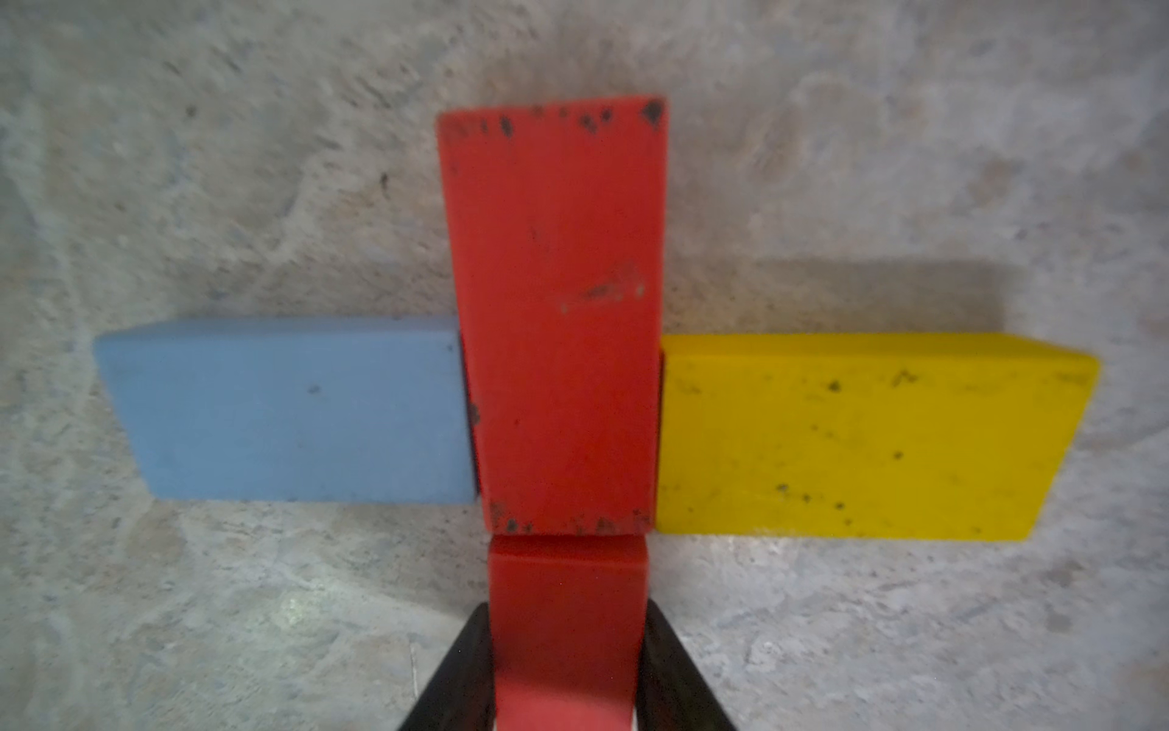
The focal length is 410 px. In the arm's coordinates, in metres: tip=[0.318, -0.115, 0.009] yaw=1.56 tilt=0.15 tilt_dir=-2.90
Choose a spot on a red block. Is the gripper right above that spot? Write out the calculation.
Red block: at (570, 620)
Going straight down, the gripper lands at: (568, 613)
Gap right in the image ≈ 0.002 m
Gap up in the image ≈ 0.015 m
Image right, in the arm's axes = (cos(yaw), sin(yaw)) = (cos(1.56), sin(1.56)) = (0.011, 1.000)
Image up, in the arm's axes = (-sin(yaw), cos(yaw)) = (-1.000, 0.011)
Move = gap right × image right + gap up × image up = 0.002 × (0.011, 1.000) + 0.015 × (-1.000, 0.011) = (-0.015, 0.002) m
Target = tip + move = (0.318, -0.115) + (-0.015, 0.002) = (0.303, -0.113) m
Length of the move = √((-0.015)² + 0.002²) = 0.015 m
Lined up (within 0.02 m)? 0.015 < 0.02, so yes
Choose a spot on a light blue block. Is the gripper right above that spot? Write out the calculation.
Light blue block: at (285, 412)
Going straight down, the gripper lands at: (568, 613)
Gap right in the image ≈ -0.046 m
Gap up in the image ≈ 0.053 m
Image right, in the arm's axes = (cos(yaw), sin(yaw)) = (cos(1.56), sin(1.56)) = (0.011, 1.000)
Image up, in the arm's axes = (-sin(yaw), cos(yaw)) = (-1.000, 0.011)
Move = gap right × image right + gap up × image up = -0.046 × (0.011, 1.000) + 0.053 × (-1.000, 0.011) = (-0.054, -0.045) m
Target = tip + move = (0.318, -0.115) + (-0.054, -0.045) = (0.264, -0.160) m
Length of the move = √((-0.054)² + (-0.045)²) = 0.070 m
Lined up (within 0.02 m)? 0.070 ≥ 0.02, so no
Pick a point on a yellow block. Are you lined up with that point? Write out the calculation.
Yellow block: at (872, 436)
Going straight down, the gripper lands at: (568, 613)
Gap right in the image ≈ 0.048 m
Gap up in the image ≈ 0.051 m
Image right, in the arm's axes = (cos(yaw), sin(yaw)) = (cos(1.56), sin(1.56)) = (0.011, 1.000)
Image up, in the arm's axes = (-sin(yaw), cos(yaw)) = (-1.000, 0.011)
Move = gap right × image right + gap up × image up = 0.048 × (0.011, 1.000) + 0.051 × (-1.000, 0.011) = (-0.050, 0.049) m
Target = tip + move = (0.318, -0.115) + (-0.050, 0.049) = (0.268, -0.066) m
Length of the move = √((-0.050)² + 0.049²) = 0.070 m
Lined up (within 0.02 m)? 0.070 ≥ 0.02, so no
